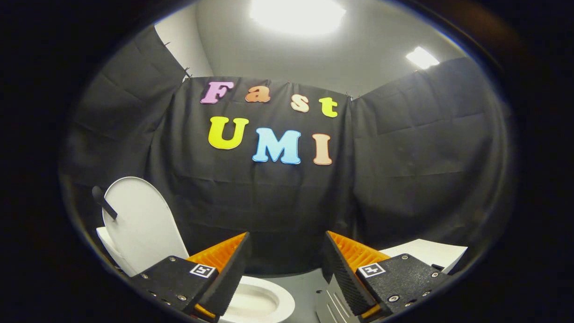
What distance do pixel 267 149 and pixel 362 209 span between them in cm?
87.7

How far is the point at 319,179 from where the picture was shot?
1.169 m

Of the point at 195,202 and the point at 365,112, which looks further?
the point at 365,112

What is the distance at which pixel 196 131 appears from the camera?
3.521ft

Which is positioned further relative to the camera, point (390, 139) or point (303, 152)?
point (303, 152)

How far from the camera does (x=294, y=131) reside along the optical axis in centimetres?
123.9

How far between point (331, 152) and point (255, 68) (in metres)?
2.269

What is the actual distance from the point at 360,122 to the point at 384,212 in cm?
89.6

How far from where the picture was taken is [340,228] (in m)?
1.089

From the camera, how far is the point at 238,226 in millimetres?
945

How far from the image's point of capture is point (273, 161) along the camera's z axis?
1132 millimetres

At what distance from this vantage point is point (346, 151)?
4.033 ft

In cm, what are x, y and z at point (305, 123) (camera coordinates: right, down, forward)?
(15.7, -38.3, 128.7)

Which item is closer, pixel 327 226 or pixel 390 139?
pixel 390 139

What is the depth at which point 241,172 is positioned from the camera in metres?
1.062

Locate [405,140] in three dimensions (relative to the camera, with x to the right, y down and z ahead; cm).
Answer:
(80.0, -17.9, 80.7)

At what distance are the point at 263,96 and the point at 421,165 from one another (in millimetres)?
1411

